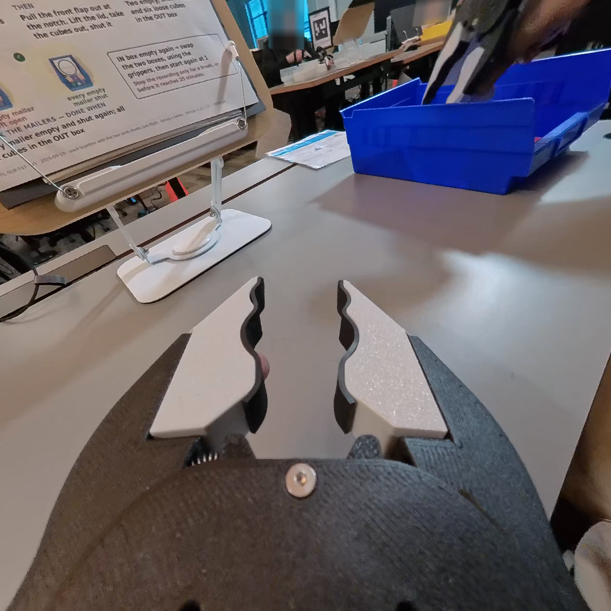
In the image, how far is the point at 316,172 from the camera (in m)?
0.553

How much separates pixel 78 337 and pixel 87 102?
9.77 inches

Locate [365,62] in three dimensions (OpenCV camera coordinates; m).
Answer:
(0.483, -1.957, 2.065)

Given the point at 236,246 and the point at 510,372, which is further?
the point at 236,246

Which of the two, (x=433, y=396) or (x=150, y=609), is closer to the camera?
(x=150, y=609)

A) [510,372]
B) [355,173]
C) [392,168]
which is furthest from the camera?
[355,173]

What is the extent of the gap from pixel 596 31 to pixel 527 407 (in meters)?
1.731

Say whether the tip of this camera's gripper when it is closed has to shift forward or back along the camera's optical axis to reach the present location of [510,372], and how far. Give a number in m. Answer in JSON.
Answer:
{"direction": "forward", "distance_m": 0.020}

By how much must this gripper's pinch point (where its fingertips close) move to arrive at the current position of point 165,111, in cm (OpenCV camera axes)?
(-14.4, -18.6, 11.2)

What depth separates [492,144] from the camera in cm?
29.9

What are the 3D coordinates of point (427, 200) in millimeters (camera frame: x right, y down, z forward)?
(172, -148, 362)

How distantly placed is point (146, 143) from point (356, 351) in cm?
30.4

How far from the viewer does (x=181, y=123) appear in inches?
10.76

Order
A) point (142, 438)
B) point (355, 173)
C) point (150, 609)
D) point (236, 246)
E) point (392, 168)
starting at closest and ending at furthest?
1. point (150, 609)
2. point (142, 438)
3. point (236, 246)
4. point (392, 168)
5. point (355, 173)

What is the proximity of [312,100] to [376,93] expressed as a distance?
3.015 feet

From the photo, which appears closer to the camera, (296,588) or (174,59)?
(296,588)

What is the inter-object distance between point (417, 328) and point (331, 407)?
9.7 centimetres

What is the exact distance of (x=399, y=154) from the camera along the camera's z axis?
1.306 ft

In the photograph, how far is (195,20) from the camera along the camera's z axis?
278 millimetres

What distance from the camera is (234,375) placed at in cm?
7.7

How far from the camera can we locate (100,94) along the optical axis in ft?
0.775

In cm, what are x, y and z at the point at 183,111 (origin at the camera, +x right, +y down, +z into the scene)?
(-13.0, -20.8, 27.4)

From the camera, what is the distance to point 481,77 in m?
0.309

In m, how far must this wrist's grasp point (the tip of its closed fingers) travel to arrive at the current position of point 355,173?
0.428

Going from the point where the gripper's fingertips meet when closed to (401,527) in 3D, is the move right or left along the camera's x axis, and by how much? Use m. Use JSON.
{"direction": "right", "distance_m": 0.017}

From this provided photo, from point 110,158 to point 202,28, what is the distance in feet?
0.603

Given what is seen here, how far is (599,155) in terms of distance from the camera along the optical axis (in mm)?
344
